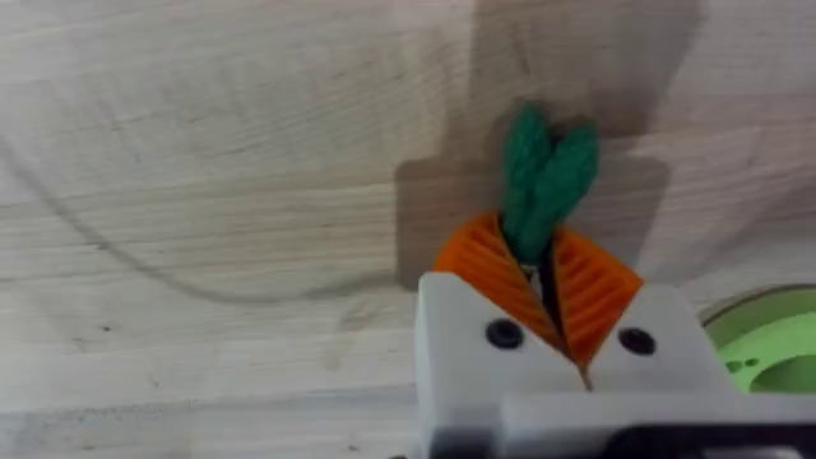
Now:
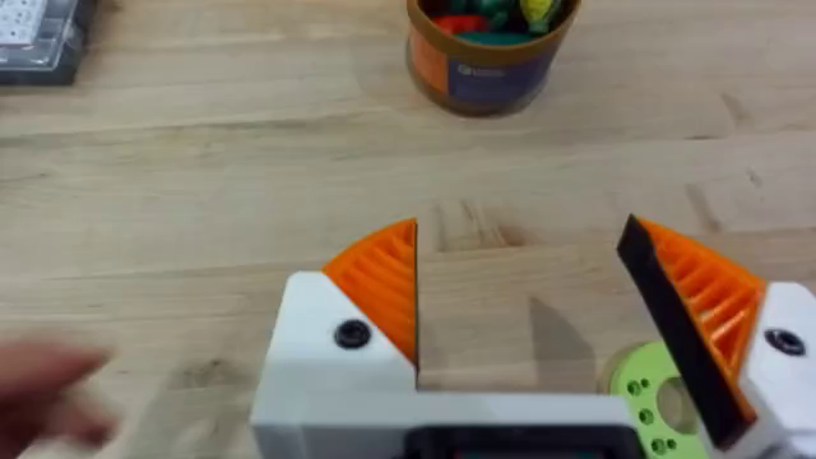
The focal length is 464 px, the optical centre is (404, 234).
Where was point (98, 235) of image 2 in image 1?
out of view
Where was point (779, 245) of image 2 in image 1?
out of view
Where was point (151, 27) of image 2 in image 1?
out of view
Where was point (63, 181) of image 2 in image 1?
out of view
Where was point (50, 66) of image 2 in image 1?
out of view
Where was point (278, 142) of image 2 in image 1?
[149, 127]
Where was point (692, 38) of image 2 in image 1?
out of view
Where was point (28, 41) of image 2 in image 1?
out of view
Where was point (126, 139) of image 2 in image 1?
out of view
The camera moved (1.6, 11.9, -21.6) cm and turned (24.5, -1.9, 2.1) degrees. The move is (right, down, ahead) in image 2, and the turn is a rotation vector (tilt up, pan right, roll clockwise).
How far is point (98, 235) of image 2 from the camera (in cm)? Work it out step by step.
Match in image 1: out of view, so can't triangulate
Depth by eye ≈ 40.6 cm
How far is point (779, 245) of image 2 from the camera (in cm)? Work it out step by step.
Match in image 1: out of view, so can't triangulate
Depth by eye ≈ 39.2 cm
